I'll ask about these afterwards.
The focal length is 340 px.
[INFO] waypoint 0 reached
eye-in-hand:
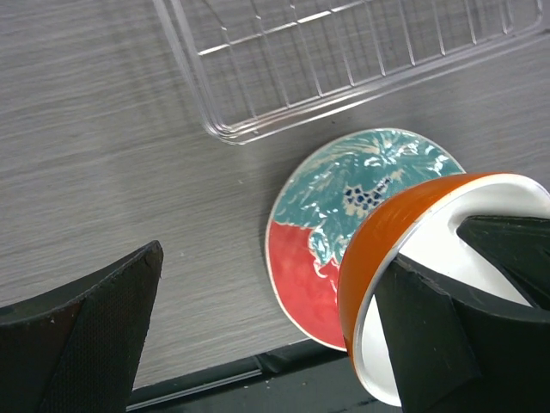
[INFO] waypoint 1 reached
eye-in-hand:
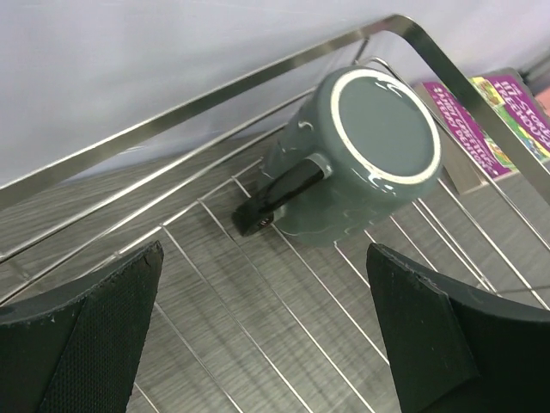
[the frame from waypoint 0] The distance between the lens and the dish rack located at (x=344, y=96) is 31.6 centimetres.
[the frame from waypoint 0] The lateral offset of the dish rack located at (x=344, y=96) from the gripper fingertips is 6.9 centimetres to the right.
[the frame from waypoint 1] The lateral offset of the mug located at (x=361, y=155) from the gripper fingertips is 4.5 centimetres to the right.
